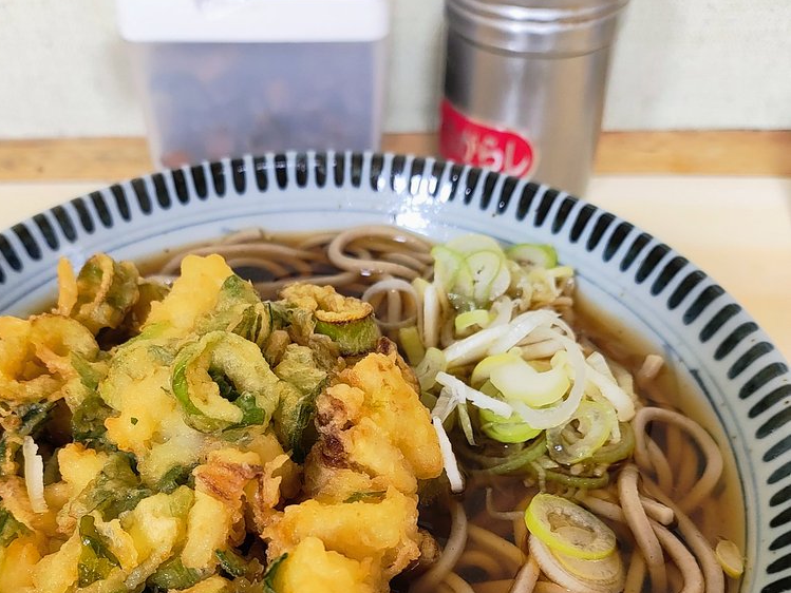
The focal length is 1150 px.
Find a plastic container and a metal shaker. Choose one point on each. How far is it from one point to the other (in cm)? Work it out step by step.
Plastic container: pixel (264, 48), depth ≈ 37.4 cm
Metal shaker: pixel (531, 46), depth ≈ 36.8 cm
Difference in the image plane ≈ 8.6 cm
Depth difference = 37.4 − 36.8 = 0.6 cm
Total distance = √(difference in the image plane² + depth difference²) = √(8.6² + 0.6²) = 8.6 cm
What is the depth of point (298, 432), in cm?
27.7
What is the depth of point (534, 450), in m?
0.314
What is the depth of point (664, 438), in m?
0.324
